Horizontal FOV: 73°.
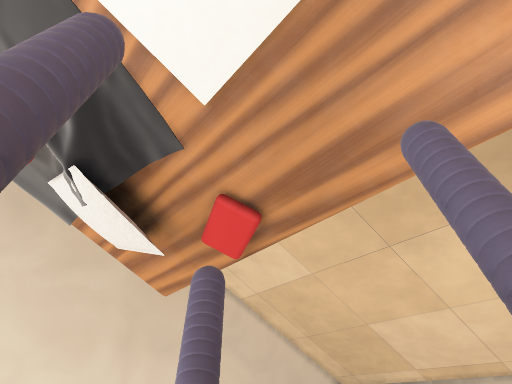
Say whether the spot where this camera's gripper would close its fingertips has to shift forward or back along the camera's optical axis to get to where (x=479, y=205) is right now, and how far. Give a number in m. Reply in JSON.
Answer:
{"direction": "back", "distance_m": 0.052}

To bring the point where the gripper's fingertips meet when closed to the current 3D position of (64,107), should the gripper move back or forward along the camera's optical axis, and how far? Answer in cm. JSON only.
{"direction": "back", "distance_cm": 7.1}

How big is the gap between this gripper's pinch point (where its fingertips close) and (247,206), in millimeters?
406

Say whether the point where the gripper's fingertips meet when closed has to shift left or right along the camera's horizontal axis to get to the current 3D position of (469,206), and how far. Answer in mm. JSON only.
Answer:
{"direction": "right", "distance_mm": 59}

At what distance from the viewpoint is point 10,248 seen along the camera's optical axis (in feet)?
5.024

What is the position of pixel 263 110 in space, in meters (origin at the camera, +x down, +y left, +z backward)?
(-0.102, -0.009, -0.435)

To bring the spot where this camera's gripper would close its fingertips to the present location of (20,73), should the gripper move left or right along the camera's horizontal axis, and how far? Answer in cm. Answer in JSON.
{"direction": "left", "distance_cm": 3.8}

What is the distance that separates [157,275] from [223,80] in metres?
0.534

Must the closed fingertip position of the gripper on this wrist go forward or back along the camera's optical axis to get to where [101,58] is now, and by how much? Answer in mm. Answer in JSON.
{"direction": "back", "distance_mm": 53}

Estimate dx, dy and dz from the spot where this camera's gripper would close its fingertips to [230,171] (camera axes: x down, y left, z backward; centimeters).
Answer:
(-2.0, 3.5, -37.9)

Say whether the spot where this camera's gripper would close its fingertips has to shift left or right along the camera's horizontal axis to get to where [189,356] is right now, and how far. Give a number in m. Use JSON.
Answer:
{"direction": "left", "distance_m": 0.022}

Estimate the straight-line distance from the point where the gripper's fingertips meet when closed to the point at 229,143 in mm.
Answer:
353

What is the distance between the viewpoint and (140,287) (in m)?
1.824

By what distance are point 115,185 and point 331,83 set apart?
0.388 meters

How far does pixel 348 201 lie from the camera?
18.84 inches

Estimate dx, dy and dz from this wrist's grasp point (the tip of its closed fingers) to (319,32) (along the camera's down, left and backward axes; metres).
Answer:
(-0.153, -0.069, -0.216)

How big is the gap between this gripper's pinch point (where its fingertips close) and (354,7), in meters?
0.271

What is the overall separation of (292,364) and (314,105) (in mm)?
2202

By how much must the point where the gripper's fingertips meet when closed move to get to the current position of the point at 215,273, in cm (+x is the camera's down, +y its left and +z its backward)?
(5.0, 1.6, -2.7)

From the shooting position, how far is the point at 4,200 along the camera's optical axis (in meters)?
1.596
